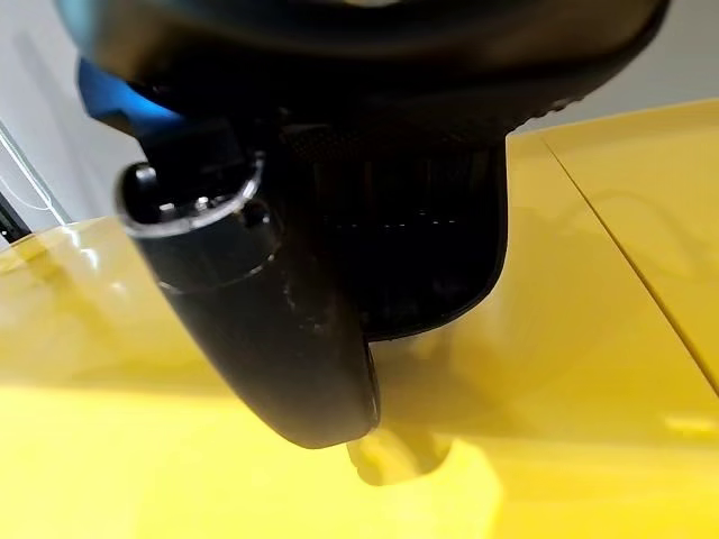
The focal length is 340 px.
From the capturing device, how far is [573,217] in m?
0.197

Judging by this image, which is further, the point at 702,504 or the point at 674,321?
the point at 674,321

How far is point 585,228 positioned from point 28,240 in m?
0.792

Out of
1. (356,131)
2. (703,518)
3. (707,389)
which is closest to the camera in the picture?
(356,131)

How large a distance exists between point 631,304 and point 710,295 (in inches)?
1.08

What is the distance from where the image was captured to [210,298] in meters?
0.048

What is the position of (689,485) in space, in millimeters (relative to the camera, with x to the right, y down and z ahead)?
(86, 53, 86)

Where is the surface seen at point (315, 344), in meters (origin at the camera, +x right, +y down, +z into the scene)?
(-0.008, 0.011, 0.059)

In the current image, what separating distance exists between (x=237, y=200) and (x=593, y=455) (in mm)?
117

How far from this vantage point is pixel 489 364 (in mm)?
127

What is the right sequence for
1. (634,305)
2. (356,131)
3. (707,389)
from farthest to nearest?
(634,305)
(707,389)
(356,131)

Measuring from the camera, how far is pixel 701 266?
14.2cm

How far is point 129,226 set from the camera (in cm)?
4.7

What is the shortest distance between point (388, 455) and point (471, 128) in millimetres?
97

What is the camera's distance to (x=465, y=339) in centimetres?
13.8

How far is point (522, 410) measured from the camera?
4.44 inches

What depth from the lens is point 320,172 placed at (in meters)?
0.089

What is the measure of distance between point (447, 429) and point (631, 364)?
0.068 meters

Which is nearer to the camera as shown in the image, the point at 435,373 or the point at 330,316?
the point at 330,316

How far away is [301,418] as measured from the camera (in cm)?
6.8

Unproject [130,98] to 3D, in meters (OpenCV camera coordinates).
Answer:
(-0.032, -0.026, 0.048)

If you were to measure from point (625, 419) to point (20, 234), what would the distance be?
2.901 feet

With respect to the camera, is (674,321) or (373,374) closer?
(373,374)
